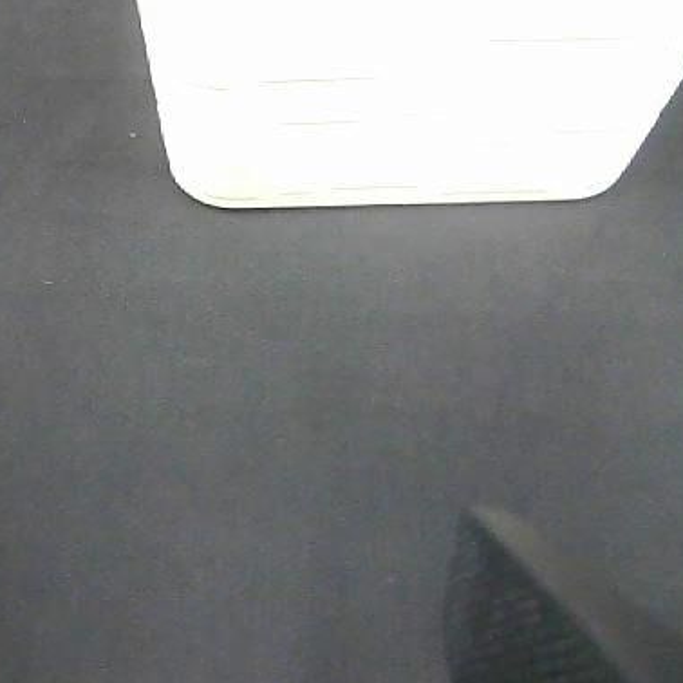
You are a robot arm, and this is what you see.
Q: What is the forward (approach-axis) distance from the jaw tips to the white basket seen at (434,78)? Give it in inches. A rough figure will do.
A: 10 inches
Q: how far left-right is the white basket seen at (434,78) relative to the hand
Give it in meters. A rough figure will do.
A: right by 0.09 meters
